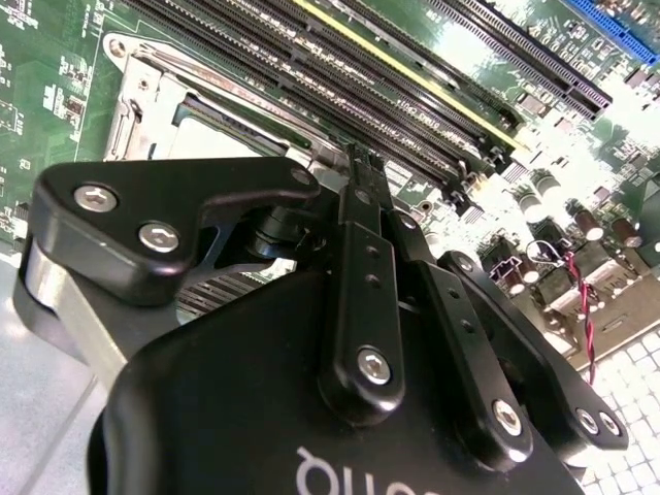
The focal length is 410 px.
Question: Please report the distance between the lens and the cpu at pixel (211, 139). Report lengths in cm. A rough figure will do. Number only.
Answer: 15

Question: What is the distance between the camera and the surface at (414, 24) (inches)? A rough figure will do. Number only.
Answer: 5

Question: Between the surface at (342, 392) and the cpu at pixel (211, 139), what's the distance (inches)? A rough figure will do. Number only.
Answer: 5

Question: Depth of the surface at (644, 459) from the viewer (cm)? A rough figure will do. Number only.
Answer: 27

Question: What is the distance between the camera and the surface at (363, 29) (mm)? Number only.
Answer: 129

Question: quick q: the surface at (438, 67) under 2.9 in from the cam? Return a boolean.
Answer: false

